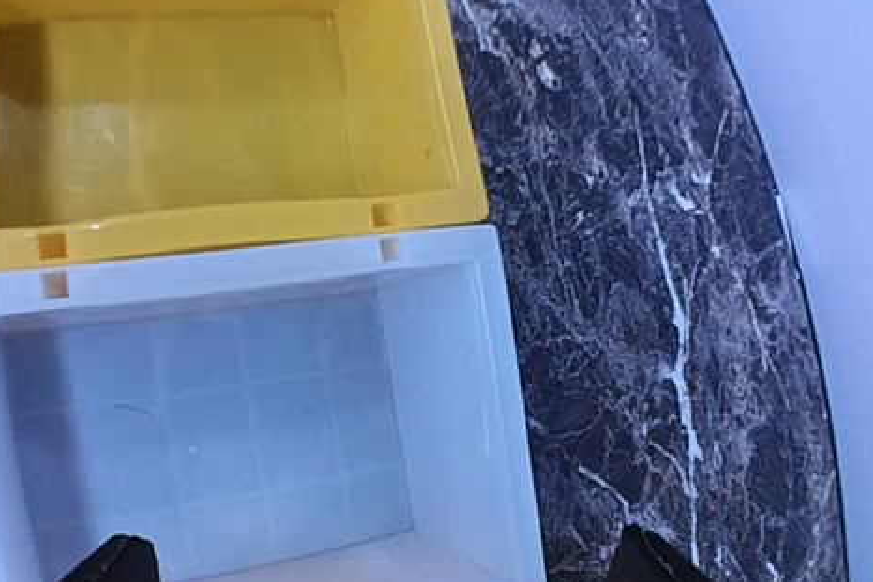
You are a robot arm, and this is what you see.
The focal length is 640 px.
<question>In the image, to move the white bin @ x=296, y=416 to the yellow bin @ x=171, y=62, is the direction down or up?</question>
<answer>up</answer>
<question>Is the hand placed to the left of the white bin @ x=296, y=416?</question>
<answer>Nope.</answer>
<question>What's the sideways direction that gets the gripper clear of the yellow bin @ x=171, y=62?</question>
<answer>right</answer>
